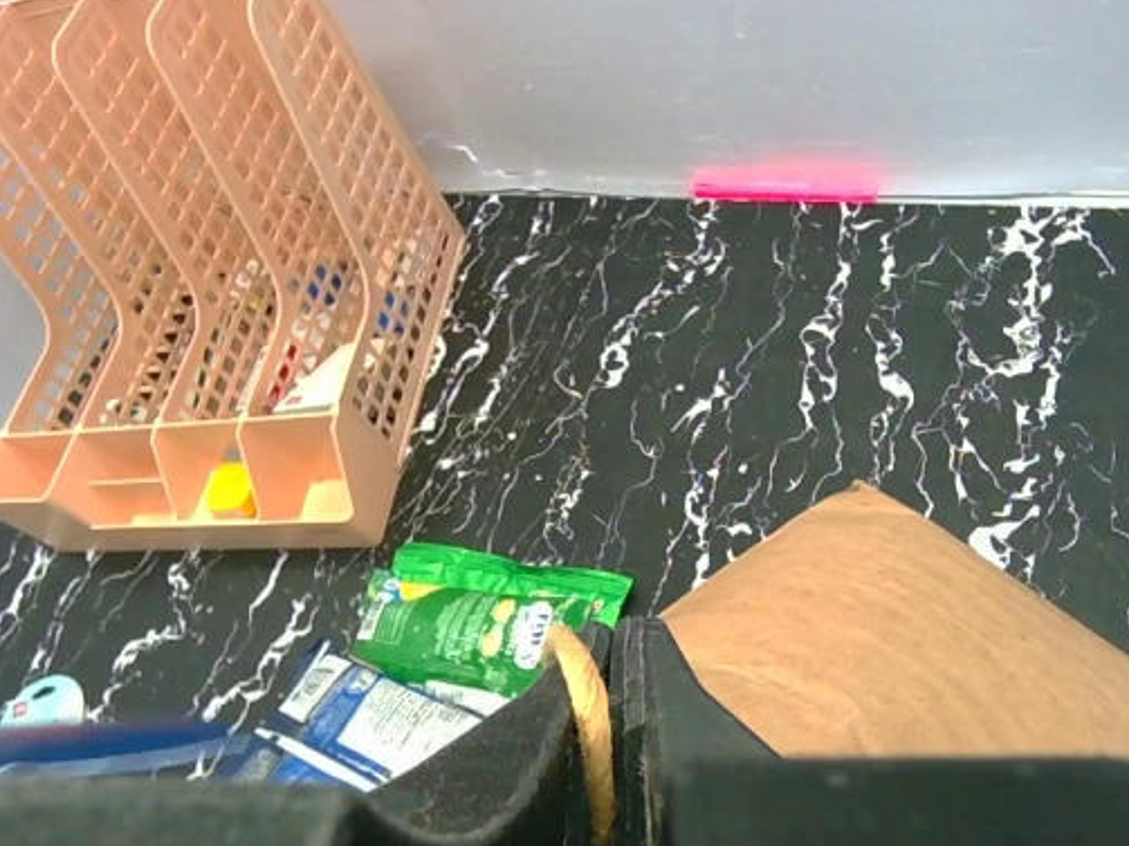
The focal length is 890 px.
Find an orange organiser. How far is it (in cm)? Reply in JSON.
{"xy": [131, 131], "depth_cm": 64.8}
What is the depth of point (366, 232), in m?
0.667
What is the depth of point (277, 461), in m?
0.660
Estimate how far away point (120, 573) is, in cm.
72.9
